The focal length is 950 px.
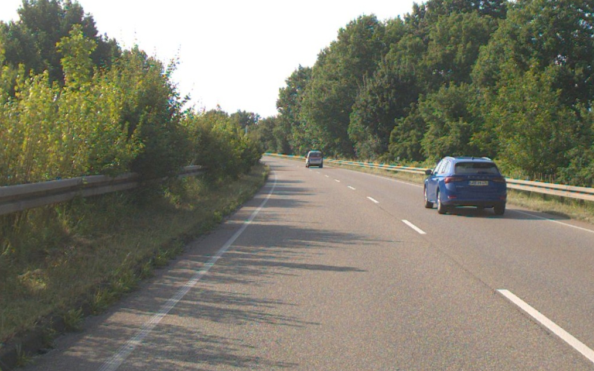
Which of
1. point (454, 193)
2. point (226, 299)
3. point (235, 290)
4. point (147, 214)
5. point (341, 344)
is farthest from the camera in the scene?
point (454, 193)

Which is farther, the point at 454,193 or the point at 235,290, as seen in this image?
the point at 454,193

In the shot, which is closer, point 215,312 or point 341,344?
point 341,344

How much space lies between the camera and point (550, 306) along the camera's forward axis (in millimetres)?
9539

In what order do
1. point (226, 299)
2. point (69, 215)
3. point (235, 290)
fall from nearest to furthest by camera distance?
point (226, 299)
point (235, 290)
point (69, 215)

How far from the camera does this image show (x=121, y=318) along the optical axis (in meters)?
8.94

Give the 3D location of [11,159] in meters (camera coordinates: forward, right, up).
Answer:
(10.93, -3.24, 0.28)

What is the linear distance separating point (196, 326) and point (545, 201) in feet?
69.2

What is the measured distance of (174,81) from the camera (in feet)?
67.6

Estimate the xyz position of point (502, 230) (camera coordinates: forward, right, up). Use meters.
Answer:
(18.96, 4.15, -0.87)

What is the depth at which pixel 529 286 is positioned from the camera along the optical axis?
36.3 feet

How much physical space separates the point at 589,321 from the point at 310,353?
288cm

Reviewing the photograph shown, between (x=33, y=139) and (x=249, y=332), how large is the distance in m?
4.67

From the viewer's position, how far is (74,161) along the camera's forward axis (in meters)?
13.5

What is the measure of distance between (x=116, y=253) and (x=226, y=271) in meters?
1.42

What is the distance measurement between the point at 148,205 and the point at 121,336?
11110mm

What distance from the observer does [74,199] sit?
13.7 metres

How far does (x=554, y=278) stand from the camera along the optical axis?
37.9ft

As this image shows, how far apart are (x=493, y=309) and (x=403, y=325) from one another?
1.29 meters

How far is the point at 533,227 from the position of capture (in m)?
19.8

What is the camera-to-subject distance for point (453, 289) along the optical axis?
10696mm

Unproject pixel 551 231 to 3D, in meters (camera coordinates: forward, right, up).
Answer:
(18.75, 5.09, -0.88)

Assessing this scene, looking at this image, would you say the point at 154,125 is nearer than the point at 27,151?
No
